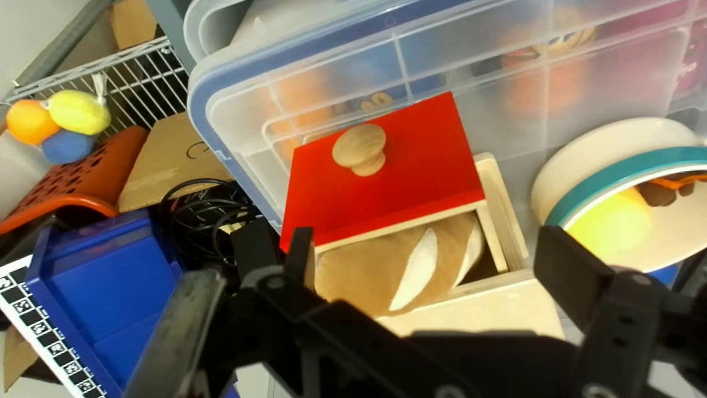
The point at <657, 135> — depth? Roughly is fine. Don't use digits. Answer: Ten inches.
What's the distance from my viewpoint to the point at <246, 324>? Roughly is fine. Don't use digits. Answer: Four inches.
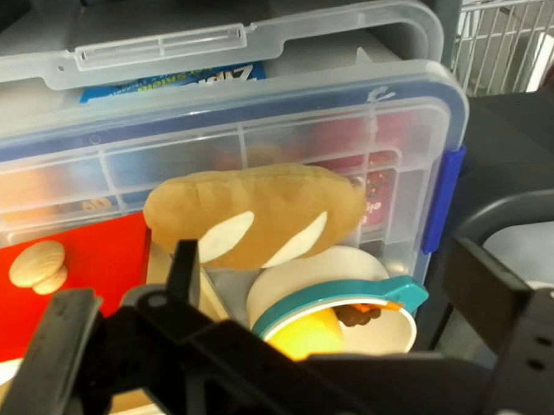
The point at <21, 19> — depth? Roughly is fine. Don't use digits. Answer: Seventeen inches.
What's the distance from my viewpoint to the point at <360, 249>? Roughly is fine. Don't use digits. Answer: Fourteen inches.
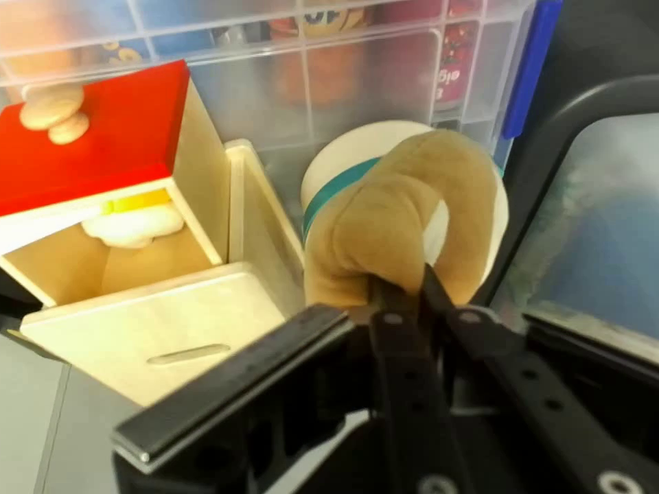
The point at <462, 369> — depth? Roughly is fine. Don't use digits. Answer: Four inches.
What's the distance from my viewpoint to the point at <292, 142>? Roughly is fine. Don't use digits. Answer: Thirteen inches.
